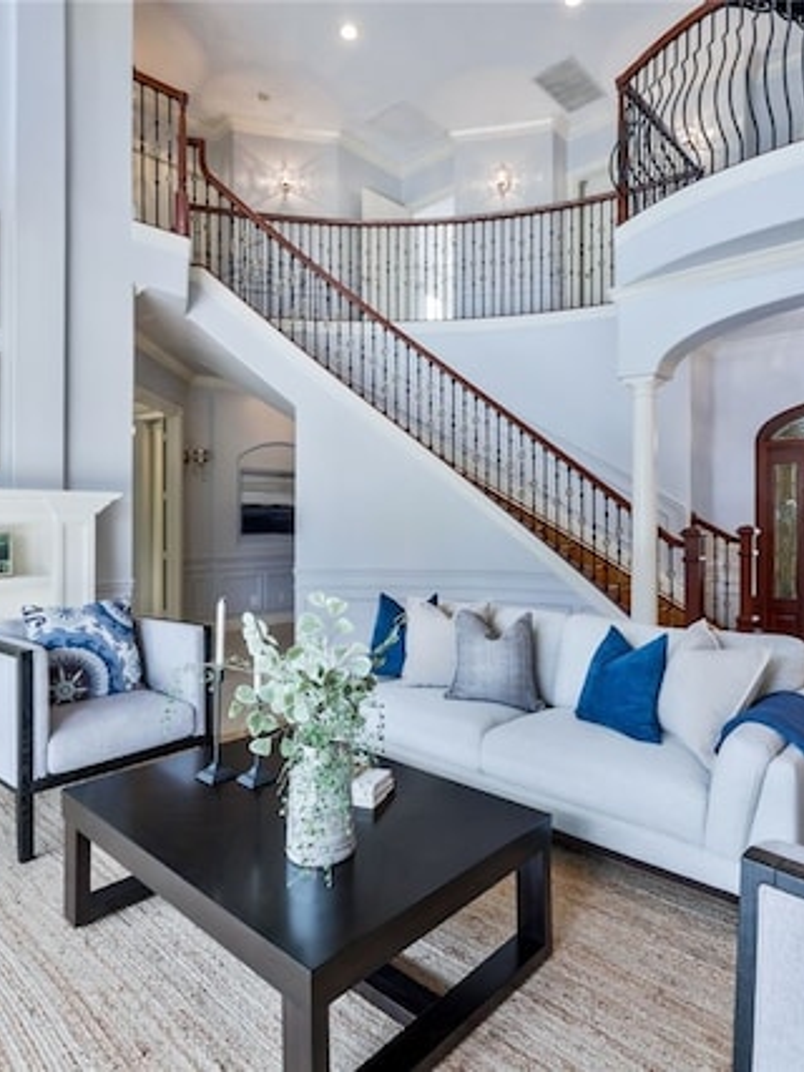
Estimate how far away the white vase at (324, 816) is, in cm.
163.8
